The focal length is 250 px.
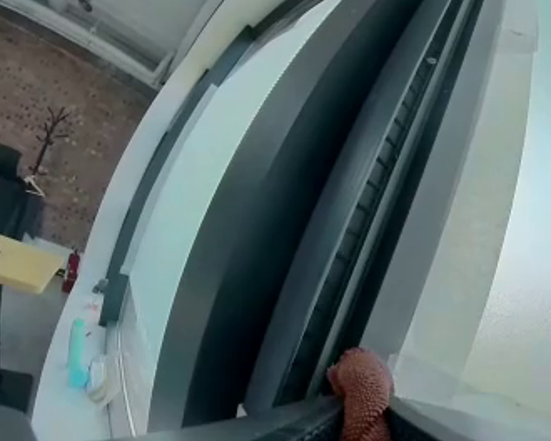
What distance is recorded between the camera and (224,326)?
0.136 metres

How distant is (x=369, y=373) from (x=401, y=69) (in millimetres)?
179

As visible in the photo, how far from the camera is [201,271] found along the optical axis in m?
0.166

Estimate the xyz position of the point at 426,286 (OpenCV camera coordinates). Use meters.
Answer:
(0.104, 0.044, 0.149)

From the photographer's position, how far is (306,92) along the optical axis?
0.155m

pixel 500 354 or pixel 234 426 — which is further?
pixel 500 354

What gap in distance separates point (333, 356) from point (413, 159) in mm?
129

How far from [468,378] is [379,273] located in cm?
9.0

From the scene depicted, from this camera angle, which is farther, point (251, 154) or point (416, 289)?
point (251, 154)

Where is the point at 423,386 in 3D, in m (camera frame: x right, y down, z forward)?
(0.090, 0.108, 0.120)

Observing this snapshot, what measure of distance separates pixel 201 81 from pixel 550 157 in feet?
8.445

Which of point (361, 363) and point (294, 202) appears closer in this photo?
point (361, 363)

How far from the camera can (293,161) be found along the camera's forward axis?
0.487ft

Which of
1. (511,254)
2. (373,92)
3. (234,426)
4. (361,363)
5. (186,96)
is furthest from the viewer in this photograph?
(186,96)

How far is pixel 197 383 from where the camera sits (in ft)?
0.426

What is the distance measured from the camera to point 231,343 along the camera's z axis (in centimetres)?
13.6

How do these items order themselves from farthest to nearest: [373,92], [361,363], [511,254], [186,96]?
[186,96] → [373,92] → [511,254] → [361,363]

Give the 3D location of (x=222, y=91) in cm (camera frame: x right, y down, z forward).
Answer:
(-35.5, -79.7, 161.9)

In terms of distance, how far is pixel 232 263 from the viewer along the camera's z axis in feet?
0.452

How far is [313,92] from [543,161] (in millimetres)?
166

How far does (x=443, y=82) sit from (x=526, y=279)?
0.150 m

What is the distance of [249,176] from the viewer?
16.2 cm

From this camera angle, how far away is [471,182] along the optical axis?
153mm
